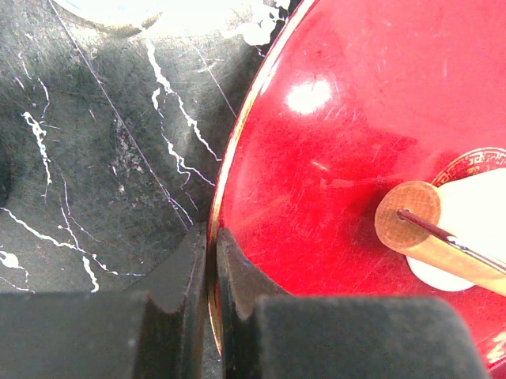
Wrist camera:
To get the wooden rolling pin at (416,199) to the red plate at (402,94), which way does it have to go in the frame: down or up?
up
Would the gripper need to travel left to come in line with the red plate at (402,94), which stays still? Reply YES or NO.
NO
is the robot's gripper to the right of the wooden rolling pin at (416,199)? Reply YES or NO.
NO
